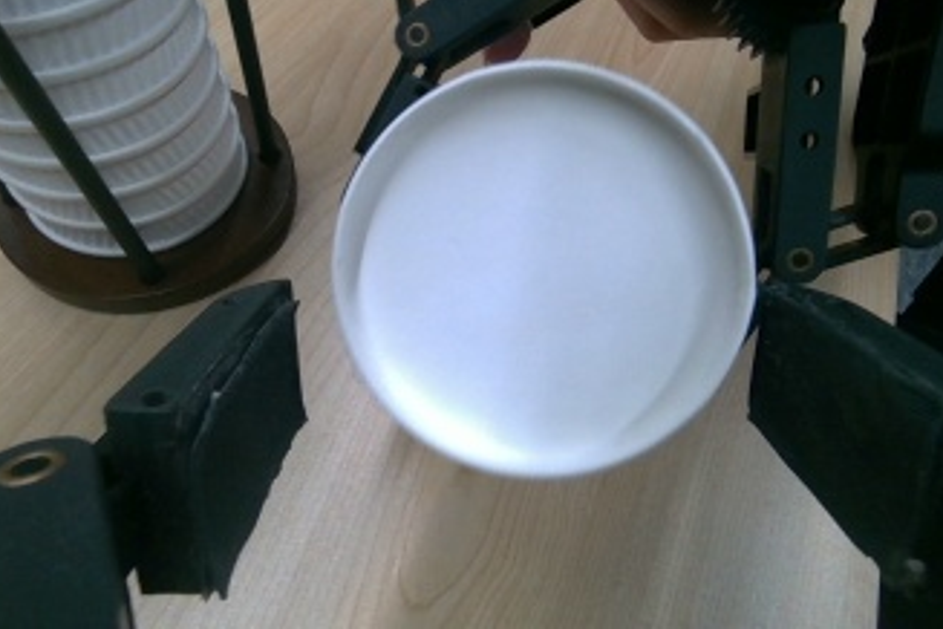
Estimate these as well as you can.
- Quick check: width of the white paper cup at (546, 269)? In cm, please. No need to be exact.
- 6 cm
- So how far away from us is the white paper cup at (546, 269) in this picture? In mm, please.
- 88 mm
